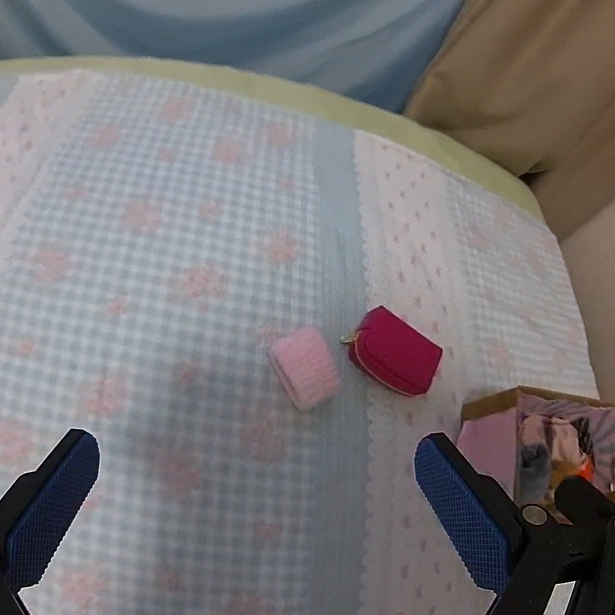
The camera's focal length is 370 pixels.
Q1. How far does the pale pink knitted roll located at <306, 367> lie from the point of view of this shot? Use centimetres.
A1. 37.0 cm

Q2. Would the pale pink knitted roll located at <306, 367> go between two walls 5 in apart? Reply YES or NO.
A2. YES

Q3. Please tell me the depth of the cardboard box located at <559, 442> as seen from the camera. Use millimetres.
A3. 386 mm

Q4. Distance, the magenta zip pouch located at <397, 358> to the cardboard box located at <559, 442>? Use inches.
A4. 12.1 in

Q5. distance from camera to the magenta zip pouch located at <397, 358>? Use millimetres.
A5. 394 mm

